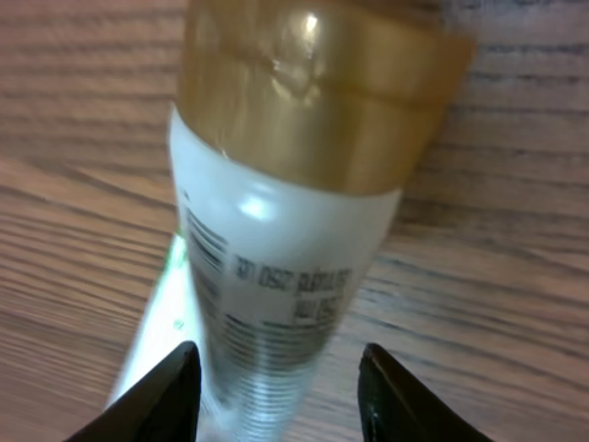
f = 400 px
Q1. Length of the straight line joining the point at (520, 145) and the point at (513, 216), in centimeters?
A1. 1.9

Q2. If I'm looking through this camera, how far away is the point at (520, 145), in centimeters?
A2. 9.9

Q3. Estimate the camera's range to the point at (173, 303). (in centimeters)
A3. 13.8

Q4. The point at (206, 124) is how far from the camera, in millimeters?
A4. 93

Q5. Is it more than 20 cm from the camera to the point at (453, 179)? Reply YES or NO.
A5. NO

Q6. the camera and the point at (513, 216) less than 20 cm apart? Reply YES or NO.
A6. YES

